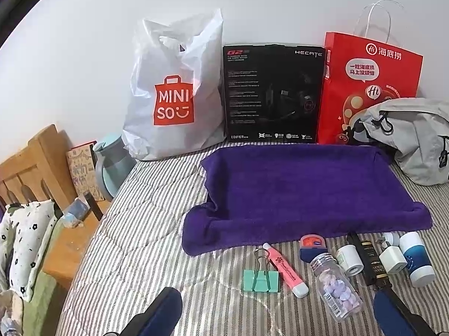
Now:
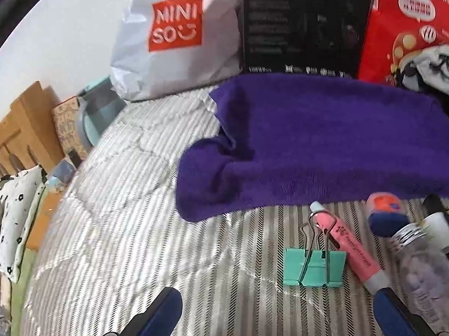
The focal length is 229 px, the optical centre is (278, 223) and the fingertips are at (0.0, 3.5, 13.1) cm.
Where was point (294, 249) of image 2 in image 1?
[249, 270]
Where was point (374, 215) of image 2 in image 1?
[302, 249]
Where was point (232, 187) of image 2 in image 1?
[215, 236]
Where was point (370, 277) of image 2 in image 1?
[294, 286]
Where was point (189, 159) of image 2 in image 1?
[189, 219]
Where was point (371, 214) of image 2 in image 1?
[300, 249]
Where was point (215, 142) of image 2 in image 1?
[204, 207]
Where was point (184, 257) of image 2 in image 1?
[187, 276]
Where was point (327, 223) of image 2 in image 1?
[271, 255]
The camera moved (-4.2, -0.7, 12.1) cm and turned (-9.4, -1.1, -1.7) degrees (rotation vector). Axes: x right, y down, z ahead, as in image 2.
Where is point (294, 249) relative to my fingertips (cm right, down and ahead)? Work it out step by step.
Match in image 1: (249, 270)
Lens distortion: small
Corrected for the turn = (249, 270) rotated by (9.4, 1.1, 1.7) degrees = (253, 231)
Shift in x = 253 − 294 = -41 px
Pixels from centre = 253 − 278 = -25 px
Depth = (focal length × move right − pixels from centre × move ahead) ÷ shift = (229 × (-4.2) − (-25) × 12.1) ÷ (-41) = (-961.8 − (-302.5)) ÷ (-41) = -659.3 ÷ (-41) = 16.1 cm
Right of the camera = (x − centre x) × depth ÷ focal length = (294 − 278) × 16.1 ÷ 229 = 1.1 cm
Down from the camera = (y − centre y) × depth ÷ focal length = (249 − 223) × 16.1 ÷ 229 = 1.8 cm
Offset = (right, down, depth) − fingertips = (1.1, 1.8, 16.1) − (0.0, 3.5, 13.1) = (1.1, -1.7, 3.0) cm
If I closed now, would that point be between the fingertips? no
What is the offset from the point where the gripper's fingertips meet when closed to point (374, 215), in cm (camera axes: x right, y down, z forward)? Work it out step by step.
Match in image 1: (302, 249)
Lens distortion: too large to triangulate
Estimated depth ≈ 17.3 cm
Right of the camera ≈ 7.7 cm
Down from the camera ≈ -0.7 cm
Offset = (right, down, depth) − fingertips = (7.7, -0.7, 17.3) − (0.0, 3.5, 13.1) = (7.7, -4.2, 4.2) cm
If I closed now, would that point be between the fingertips? no
